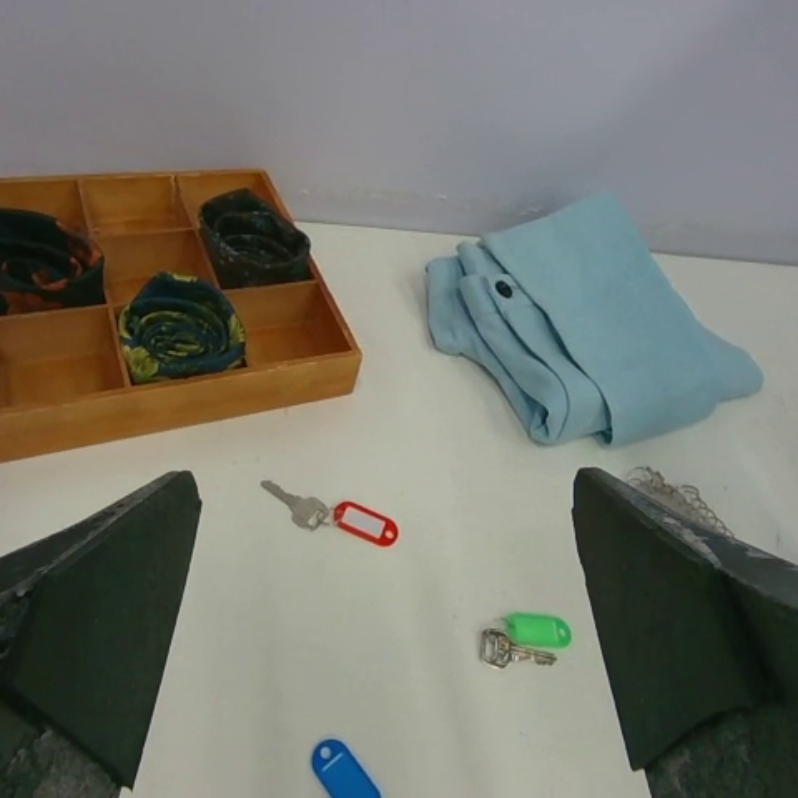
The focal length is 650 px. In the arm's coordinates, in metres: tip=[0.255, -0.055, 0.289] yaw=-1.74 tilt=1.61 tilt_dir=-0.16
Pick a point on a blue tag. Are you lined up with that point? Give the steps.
Blue tag: at (336, 765)
Going straight down, the gripper lands at: (282, 767)
Error right in the image ≈ 0.029 m
Error up in the image ≈ 0.001 m
Image right, in the arm's axes = (cos(yaw), sin(yaw)) = (cos(-1.74), sin(-1.74)) = (-0.168, -0.986)
Image up, in the arm's axes = (-sin(yaw), cos(yaw)) = (0.986, -0.168)
Move = error right × image right + error up × image up = 0.029 × (-0.168, -0.986) + 0.001 × (0.986, -0.168) = (-0.004, -0.029) m
Target = tip + move = (0.255, -0.055) + (-0.004, -0.029) = (0.251, -0.084) m
Length of the move = √((-0.004)² + (-0.029)²) = 0.029 m
Lined up (within 0.02 m)? 0.029 ≥ 0.02, so no
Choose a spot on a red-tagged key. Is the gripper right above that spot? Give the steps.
Red-tagged key: at (361, 522)
Going straight down, the gripper lands at: (282, 767)
Error right in the image ≈ 0.039 m
Error up in the image ≈ 0.155 m
Image right, in the arm's axes = (cos(yaw), sin(yaw)) = (cos(-1.74), sin(-1.74)) = (-0.168, -0.986)
Image up, in the arm's axes = (-sin(yaw), cos(yaw)) = (0.986, -0.168)
Move = error right × image right + error up × image up = 0.039 × (-0.168, -0.986) + 0.155 × (0.986, -0.168) = (0.146, -0.064) m
Target = tip + move = (0.255, -0.055) + (0.146, -0.064) = (0.401, -0.119) m
Length of the move = √(0.146² + (-0.064)²) = 0.159 m
Lined up (within 0.02 m)? 0.159 ≥ 0.02, so no
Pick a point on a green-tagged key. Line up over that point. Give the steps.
Green-tagged key: at (527, 630)
Going straight down, the gripper lands at: (282, 767)
Error right in the image ≈ 0.153 m
Error up in the image ≈ 0.085 m
Image right, in the arm's axes = (cos(yaw), sin(yaw)) = (cos(-1.74), sin(-1.74)) = (-0.168, -0.986)
Image up, in the arm's axes = (-sin(yaw), cos(yaw)) = (0.986, -0.168)
Move = error right × image right + error up × image up = 0.153 × (-0.168, -0.986) + 0.085 × (0.986, -0.168) = (0.058, -0.165) m
Target = tip + move = (0.255, -0.055) + (0.058, -0.165) = (0.313, -0.220) m
Length of the move = √(0.058² + (-0.165)²) = 0.175 m
Lined up already (within 0.02 m)? 0.175 ≥ 0.02, so no
